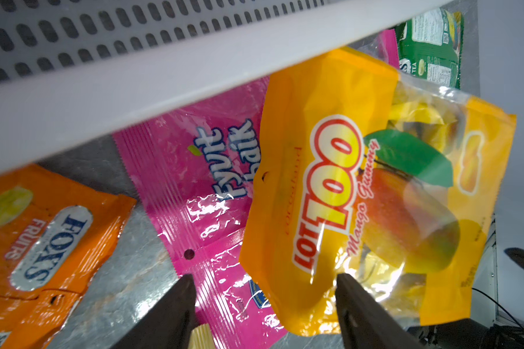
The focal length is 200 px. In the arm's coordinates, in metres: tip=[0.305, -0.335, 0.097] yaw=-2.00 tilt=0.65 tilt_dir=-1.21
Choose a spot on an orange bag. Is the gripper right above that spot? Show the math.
Orange bag: at (51, 225)
Spot straight below the gripper: (223, 241)
Gap right in the image ≈ -0.094 m
Gap up in the image ≈ 0.024 m
Image right, in the arm's axes = (cos(yaw), sin(yaw)) = (cos(-2.00), sin(-2.00)) = (-0.416, -0.909)
Image up, in the arm's axes = (-sin(yaw), cos(yaw)) = (0.909, -0.416)
Move = gap right × image right + gap up × image up = -0.094 × (-0.416, -0.909) + 0.024 × (0.909, -0.416) = (0.061, 0.075) m
Goal = tip + move = (0.305, -0.335) + (0.061, 0.075) = (0.366, -0.260) m
Length of the move = √(0.061² + 0.075²) = 0.097 m
Lined up (within 0.02 m)? 0.097 ≥ 0.02, so no
